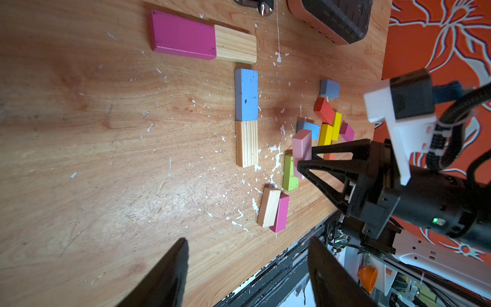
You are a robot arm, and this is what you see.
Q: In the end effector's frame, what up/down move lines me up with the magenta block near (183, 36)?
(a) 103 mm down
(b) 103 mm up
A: (b) 103 mm up
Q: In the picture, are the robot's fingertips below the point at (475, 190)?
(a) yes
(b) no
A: (a) yes
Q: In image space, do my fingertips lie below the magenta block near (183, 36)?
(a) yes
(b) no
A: (a) yes
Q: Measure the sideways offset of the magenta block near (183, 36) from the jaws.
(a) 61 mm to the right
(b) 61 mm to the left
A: (b) 61 mm to the left
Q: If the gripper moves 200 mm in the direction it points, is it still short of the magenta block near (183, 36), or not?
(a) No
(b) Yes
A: (a) No
